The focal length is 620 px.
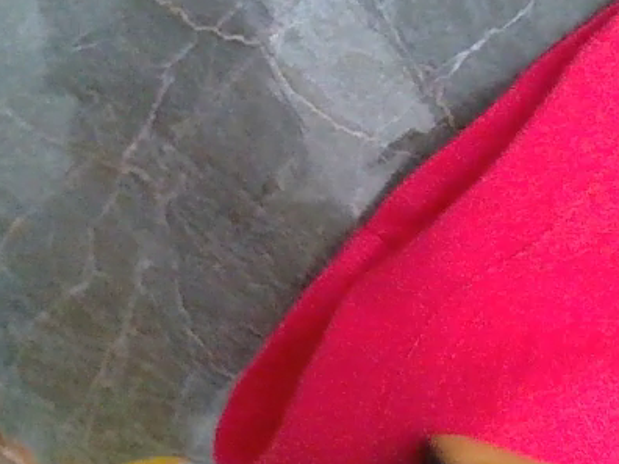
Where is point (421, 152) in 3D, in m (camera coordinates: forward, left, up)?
(0.095, -0.017, 0.012)

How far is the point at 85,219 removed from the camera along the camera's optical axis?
8.7 cm

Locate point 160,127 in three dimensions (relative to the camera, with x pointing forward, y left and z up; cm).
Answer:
(8.6, 2.1, 1.5)

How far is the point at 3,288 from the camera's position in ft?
0.29

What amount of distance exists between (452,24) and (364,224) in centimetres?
3.2

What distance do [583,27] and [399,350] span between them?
0.06 metres

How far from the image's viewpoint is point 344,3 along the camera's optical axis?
0.09 meters

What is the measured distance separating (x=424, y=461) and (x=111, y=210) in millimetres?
61

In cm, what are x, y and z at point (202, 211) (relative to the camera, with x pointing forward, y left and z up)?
(9.0, 1.6, 0.3)

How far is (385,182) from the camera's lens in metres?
0.10

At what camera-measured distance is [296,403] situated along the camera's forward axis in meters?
0.10

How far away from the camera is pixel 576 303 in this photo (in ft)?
0.34

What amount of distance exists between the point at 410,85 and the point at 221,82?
2.8 centimetres

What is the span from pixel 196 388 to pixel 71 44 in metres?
0.05

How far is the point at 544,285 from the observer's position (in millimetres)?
101

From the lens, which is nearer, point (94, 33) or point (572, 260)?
point (94, 33)

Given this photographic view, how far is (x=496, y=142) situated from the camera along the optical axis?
96 mm

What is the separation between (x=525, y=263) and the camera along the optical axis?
0.327 ft
